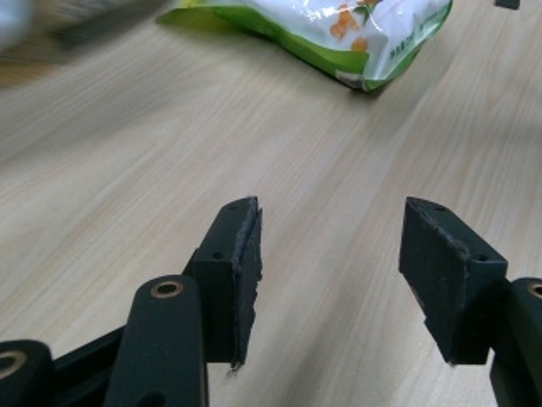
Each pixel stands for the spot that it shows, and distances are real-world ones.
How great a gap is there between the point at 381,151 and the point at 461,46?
0.477ft

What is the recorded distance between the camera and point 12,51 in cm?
27.9

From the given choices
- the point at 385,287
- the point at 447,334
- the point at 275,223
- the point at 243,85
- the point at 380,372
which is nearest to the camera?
the point at 447,334

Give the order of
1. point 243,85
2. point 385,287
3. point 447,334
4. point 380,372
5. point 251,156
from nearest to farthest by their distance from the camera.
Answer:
point 447,334 < point 380,372 < point 385,287 < point 251,156 < point 243,85

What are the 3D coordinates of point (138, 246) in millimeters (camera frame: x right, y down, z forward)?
(-62, 20, 177)

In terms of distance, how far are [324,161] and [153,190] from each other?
94 mm

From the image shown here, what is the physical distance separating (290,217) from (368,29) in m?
0.12

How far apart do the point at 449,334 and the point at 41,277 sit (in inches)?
6.59

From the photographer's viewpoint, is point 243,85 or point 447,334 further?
point 243,85

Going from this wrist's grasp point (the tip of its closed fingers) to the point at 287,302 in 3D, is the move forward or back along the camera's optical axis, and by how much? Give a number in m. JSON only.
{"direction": "forward", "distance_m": 0.046}

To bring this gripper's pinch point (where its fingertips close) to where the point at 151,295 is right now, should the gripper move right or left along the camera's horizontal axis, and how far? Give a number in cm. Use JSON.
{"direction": "left", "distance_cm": 4.0}

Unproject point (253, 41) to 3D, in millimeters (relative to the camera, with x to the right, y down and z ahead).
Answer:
(-13, -125, 285)

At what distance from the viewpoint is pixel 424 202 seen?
0.10 meters

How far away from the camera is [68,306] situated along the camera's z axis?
0.16 m

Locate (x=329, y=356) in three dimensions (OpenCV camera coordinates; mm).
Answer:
(23, 61, 144)

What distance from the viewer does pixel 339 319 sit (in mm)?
153

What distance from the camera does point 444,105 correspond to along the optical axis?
0.774 feet

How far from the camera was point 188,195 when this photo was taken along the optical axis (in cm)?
19.5

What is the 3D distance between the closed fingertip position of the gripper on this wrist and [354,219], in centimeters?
7.4

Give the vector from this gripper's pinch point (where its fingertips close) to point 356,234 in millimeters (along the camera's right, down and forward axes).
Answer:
(23, 8, 65)

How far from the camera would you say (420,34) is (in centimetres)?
23.6

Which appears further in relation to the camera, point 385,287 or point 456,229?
point 385,287

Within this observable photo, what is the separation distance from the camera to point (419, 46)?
0.24 m

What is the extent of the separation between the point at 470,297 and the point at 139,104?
0.23 meters

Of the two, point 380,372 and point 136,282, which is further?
point 136,282

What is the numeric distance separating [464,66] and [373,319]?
0.21m

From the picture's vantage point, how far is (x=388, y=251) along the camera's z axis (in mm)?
171
